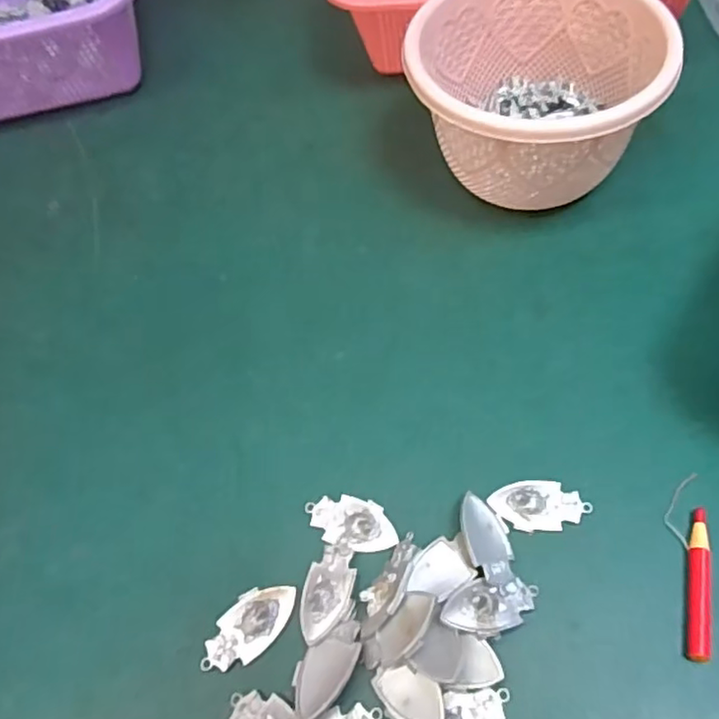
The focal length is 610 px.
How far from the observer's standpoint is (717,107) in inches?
16.15

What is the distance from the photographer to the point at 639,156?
1.280 feet

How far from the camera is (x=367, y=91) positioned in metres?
0.461

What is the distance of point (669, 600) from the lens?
0.256 m

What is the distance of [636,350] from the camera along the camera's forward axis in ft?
1.047

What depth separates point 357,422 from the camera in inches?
12.90

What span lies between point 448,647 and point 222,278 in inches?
9.91

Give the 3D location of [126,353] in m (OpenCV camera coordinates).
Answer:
(-0.134, -0.003, 0.378)

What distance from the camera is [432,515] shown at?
0.293m

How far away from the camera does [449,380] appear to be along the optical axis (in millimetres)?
332

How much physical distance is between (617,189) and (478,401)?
17.6cm

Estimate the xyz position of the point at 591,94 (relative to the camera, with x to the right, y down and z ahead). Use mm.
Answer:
(156, -176, 397)

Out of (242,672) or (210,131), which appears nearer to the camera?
(242,672)

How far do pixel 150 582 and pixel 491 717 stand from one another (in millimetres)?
167

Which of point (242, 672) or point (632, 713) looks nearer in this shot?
point (632, 713)

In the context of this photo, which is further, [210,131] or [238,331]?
[210,131]

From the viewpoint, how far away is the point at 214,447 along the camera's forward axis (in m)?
0.330

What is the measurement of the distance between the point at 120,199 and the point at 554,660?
0.391 m

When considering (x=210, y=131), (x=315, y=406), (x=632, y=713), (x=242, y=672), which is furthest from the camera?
(x=210, y=131)

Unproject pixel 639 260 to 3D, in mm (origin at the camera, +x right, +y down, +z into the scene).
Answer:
(167, -58, 348)

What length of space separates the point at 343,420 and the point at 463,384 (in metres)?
0.068

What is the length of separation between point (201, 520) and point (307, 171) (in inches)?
9.61

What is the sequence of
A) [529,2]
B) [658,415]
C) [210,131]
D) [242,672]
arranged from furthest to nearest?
[210,131], [529,2], [658,415], [242,672]
